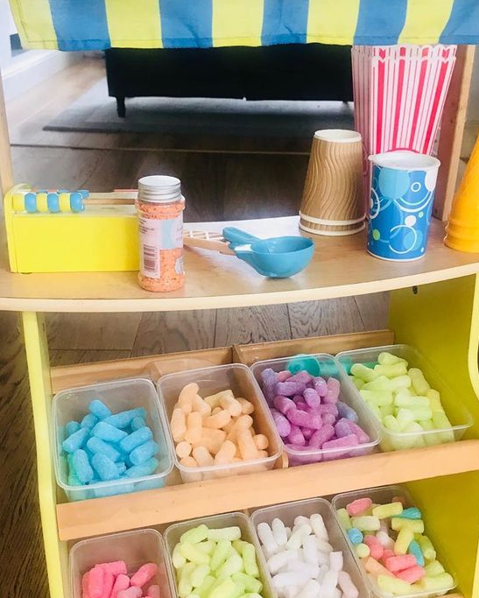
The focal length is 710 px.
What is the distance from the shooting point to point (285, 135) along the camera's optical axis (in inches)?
147

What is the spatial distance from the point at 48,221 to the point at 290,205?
6.45ft

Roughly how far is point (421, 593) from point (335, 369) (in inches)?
13.9

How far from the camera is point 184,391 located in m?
1.06

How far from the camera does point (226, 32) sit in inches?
29.9

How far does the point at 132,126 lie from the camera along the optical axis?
379 centimetres

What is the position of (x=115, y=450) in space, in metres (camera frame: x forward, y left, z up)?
(0.98, 0.17, -0.21)

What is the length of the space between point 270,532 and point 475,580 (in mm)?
308

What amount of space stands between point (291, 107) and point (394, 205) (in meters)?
3.70

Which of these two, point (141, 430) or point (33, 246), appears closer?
point (33, 246)

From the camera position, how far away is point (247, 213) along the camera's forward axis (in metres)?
2.62

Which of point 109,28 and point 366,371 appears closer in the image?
point 109,28

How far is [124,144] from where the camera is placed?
3.49 meters

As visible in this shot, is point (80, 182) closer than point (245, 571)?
No

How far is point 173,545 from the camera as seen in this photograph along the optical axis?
1.11 m

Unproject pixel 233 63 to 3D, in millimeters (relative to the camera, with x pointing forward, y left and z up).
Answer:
(3725, 31, 1228)

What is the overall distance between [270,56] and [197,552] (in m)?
3.10

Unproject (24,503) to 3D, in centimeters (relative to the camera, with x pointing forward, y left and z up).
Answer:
(131, 39, -37)

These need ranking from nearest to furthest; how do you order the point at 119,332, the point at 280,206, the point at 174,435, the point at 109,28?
1. the point at 109,28
2. the point at 174,435
3. the point at 119,332
4. the point at 280,206

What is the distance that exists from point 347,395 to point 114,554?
1.43 ft

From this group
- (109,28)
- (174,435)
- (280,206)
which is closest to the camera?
(109,28)

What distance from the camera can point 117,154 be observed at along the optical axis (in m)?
3.31

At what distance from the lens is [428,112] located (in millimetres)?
913
